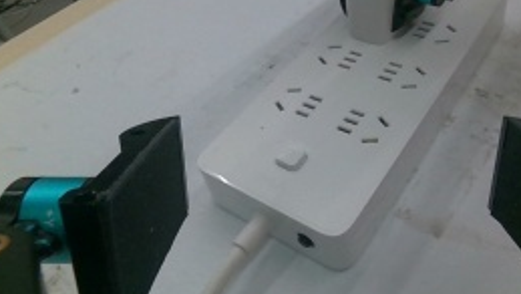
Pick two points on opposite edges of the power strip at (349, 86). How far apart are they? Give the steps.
True span ≈ 8.9 cm
Edges: (301, 56), (434, 139)
Span in the image = √((434 - 301)² + (139 - 56)²) = 157 px
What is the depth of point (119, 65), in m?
0.338
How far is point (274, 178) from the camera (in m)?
0.199
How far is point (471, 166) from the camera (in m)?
0.222
